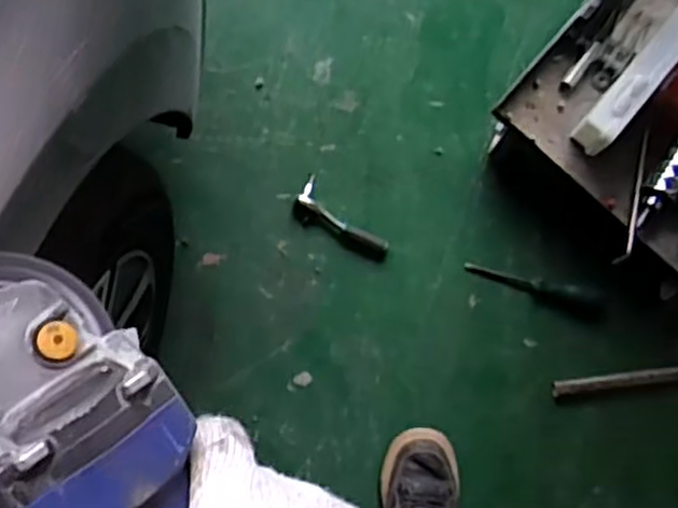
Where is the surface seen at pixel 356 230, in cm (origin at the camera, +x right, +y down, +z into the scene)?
(2.4, -3.2, 107.8)

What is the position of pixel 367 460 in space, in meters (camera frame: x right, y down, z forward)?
(0.041, 0.299, 1.124)

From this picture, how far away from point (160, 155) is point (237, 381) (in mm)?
338

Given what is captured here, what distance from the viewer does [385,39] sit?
1.08 m

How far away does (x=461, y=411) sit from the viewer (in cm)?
113.4

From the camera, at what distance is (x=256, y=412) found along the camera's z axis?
1120 millimetres

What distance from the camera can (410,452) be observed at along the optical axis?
1.08 meters

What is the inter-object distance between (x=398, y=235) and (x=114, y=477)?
870 millimetres

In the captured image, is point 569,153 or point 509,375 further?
point 509,375

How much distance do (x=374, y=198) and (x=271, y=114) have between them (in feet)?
0.61

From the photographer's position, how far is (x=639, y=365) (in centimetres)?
115.0

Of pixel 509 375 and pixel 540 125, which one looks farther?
pixel 509 375

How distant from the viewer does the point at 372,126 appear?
3.573ft

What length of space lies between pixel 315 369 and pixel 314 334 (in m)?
0.05

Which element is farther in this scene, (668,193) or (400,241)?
(400,241)

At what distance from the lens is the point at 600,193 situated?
1.02m

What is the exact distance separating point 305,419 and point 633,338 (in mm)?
494

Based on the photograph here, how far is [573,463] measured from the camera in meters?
1.13

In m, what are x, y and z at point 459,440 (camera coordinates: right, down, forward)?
(0.177, 0.274, 1.137)

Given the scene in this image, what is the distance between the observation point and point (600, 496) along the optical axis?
1141mm

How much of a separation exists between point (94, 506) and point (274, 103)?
87.8 cm
